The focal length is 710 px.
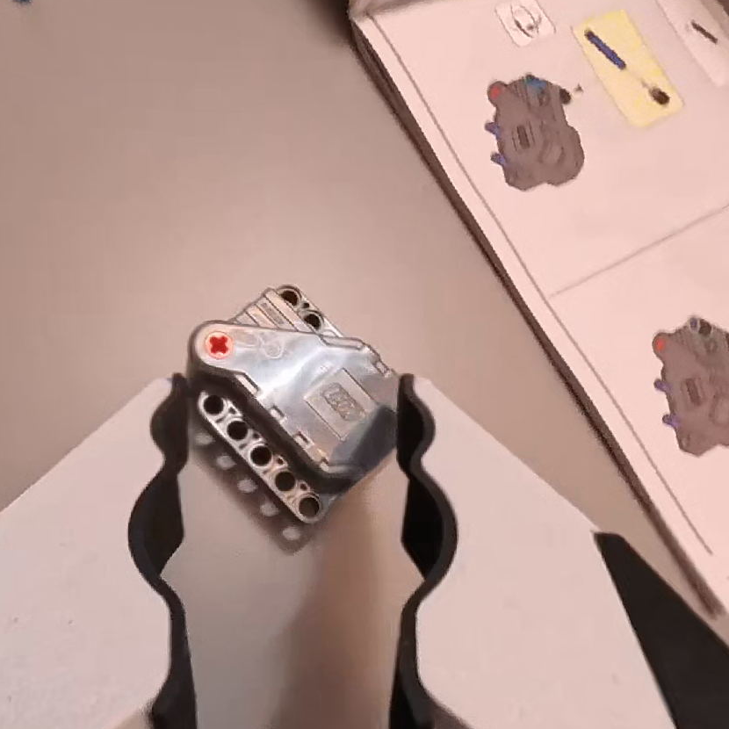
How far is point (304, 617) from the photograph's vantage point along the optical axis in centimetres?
16.3

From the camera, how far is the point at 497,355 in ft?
0.67

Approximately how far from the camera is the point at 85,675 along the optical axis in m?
0.07

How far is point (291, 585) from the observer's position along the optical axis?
0.17 meters

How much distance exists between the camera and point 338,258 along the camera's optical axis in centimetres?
20.0

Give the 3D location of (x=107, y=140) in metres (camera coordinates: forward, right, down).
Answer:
(0.193, -0.071, -0.060)

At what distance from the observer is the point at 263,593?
0.16 metres

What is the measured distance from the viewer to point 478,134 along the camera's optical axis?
0.733ft

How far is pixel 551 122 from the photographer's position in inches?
9.19

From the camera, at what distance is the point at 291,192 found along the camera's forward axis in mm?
203
